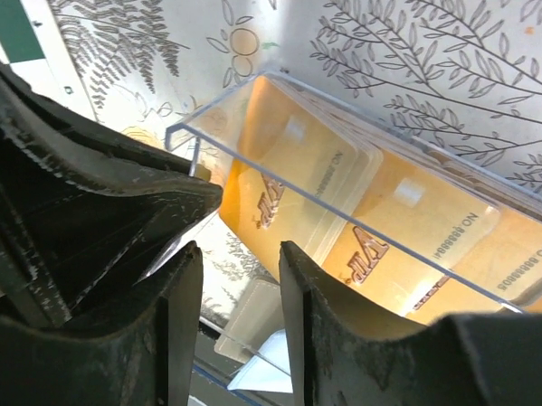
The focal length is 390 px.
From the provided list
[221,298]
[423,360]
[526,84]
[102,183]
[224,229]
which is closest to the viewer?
[423,360]

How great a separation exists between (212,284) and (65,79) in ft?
0.516

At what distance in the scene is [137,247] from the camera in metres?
0.141

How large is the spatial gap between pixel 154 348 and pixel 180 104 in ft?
0.474

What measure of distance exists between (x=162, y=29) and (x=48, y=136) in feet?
0.372

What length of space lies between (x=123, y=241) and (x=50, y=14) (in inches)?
5.70

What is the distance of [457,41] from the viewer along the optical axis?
0.426 ft

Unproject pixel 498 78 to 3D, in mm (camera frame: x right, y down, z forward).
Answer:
(73, -40, 131)

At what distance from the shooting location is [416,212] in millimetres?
144

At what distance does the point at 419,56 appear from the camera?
137 mm

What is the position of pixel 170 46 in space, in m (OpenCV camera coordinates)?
(-0.046, -0.071, 0.175)

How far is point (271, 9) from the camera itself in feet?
0.484

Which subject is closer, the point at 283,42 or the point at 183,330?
the point at 183,330

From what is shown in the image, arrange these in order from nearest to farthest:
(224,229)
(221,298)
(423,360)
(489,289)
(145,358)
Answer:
(423,360)
(145,358)
(489,289)
(224,229)
(221,298)

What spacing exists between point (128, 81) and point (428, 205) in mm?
155

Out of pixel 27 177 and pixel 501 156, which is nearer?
pixel 27 177

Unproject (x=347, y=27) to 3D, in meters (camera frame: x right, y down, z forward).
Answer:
(0.027, -0.062, 0.141)

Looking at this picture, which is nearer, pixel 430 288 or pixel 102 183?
pixel 102 183

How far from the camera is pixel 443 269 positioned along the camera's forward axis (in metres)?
0.151

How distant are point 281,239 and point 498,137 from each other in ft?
0.300

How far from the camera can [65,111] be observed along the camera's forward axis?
0.114m

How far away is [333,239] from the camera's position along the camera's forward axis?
165 millimetres

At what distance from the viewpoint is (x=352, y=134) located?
0.141 meters
